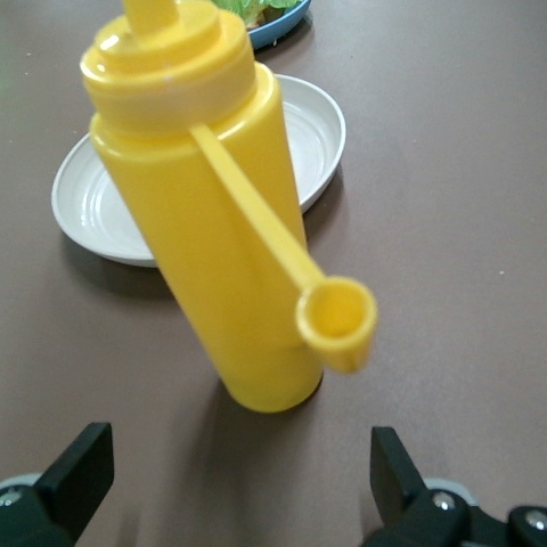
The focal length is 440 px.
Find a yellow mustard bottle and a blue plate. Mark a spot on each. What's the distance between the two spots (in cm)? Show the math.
Yellow mustard bottle: at (189, 137), depth ≈ 8.9 cm
Blue plate: at (276, 29), depth ≈ 41.3 cm
Offset in the image plane ≈ 20.5 cm
Depth offset = 41.3 − 8.9 = 32.4 cm
Total distance = √(offset in the image plane² + depth offset²) = √(20.5² + 32.4²) = 38.3 cm
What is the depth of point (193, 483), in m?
0.18
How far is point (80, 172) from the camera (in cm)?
31.2
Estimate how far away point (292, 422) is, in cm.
18.8
